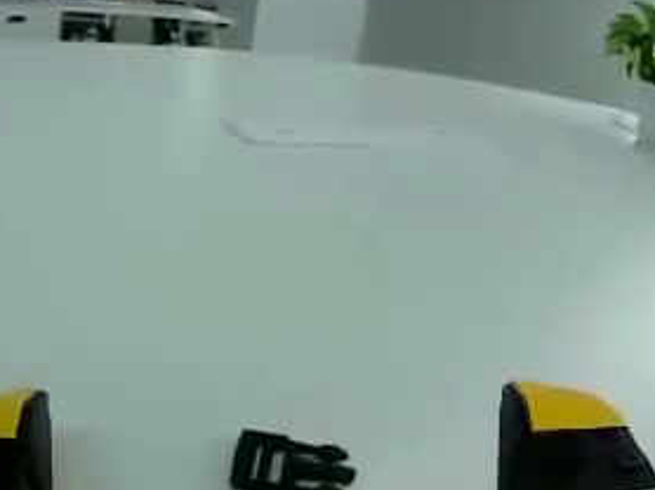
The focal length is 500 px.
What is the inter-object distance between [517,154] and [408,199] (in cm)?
24.9

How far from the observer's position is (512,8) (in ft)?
8.667

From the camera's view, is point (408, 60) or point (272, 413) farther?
point (408, 60)

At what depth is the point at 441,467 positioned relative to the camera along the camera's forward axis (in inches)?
5.37

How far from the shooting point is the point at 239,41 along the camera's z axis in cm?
255.9

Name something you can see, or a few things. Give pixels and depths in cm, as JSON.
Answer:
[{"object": "white table", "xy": [192, 232], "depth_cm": 23.8}]

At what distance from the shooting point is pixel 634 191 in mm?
483

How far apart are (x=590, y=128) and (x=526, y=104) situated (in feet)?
0.518

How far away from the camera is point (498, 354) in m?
0.192

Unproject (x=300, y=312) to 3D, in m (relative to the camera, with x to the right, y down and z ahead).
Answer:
(-0.010, 0.027, 0.197)

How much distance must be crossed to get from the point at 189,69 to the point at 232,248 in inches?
19.53

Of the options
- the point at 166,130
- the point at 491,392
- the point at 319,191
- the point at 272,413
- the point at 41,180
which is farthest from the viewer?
the point at 166,130

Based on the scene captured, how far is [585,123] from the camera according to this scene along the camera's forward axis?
2.934 feet

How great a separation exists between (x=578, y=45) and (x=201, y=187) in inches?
106.72

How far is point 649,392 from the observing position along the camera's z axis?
7.00 inches

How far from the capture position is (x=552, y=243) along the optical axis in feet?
1.004

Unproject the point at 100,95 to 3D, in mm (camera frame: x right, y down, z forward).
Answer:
(-224, -145, 441)

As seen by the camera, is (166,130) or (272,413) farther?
(166,130)
